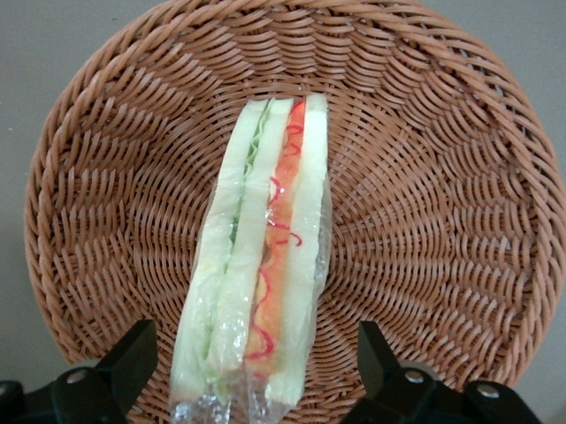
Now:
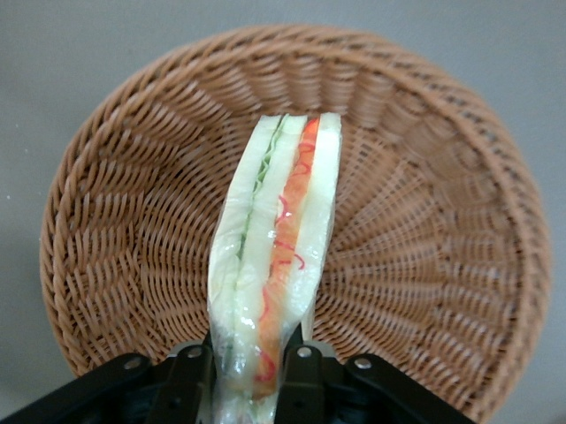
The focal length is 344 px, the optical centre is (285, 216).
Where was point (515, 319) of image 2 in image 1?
[529, 292]
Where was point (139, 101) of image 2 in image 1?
[120, 63]
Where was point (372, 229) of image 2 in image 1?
[374, 201]
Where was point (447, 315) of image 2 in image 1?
[456, 292]
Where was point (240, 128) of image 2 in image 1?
[232, 97]
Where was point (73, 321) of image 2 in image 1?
[63, 304]
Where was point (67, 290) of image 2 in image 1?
[55, 271]
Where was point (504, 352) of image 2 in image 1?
[518, 327]
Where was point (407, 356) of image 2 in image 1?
[414, 336]
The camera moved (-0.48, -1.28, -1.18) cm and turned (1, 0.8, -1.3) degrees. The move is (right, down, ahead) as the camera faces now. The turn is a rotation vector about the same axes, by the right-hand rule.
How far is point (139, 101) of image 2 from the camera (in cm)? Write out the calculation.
Match in image 1: (120, 63)
Lens distortion: small
With the camera's turn undone = (120, 63) rotated by (-1, -0.8, 1.3) degrees = (119, 65)
Parallax in y = 65 − 101 = -36 px
Pixels from centre = 65 − 216 = -151 px
Depth = (focal length × move down − pixels from centre × move ahead) / parallax = (344 × (-1.28) − (-151) × (-1.18)) / (-36) = (-440.32 − 178.18) / (-36) = -618.5 / (-36) = 17.2 cm
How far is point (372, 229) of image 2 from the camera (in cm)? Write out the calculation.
Match in image 1: (374, 201)
Lens distortion: small
With the camera's turn undone = (374, 201) rotated by (-1, -0.8, 1.3) degrees = (369, 209)
Parallax in y = 209 − 229 = -20 px
Pixels from centre = 209 − 216 = -7 px
Depth = (focal length × move down − pixels from centre × move ahead) / parallax = (344 × (-1.28) − (-7) × (-1.18)) / (-20) = (-440.32 − 8.26) / (-20) = -448.58 / (-20) = 22.4 cm
